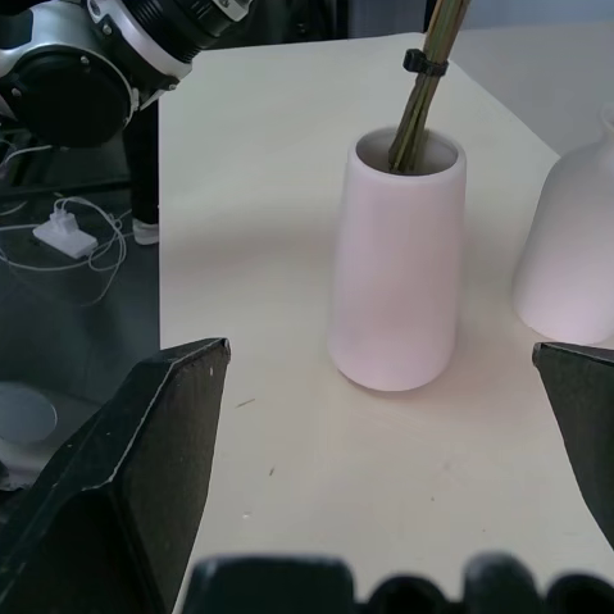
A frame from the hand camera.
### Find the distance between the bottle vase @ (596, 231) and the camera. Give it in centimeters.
27.6 centimeters.

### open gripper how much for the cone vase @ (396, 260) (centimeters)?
6.6 centimeters.

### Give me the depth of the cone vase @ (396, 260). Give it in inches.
9.6 inches.

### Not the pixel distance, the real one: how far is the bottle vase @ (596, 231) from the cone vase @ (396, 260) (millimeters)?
119 millimeters.

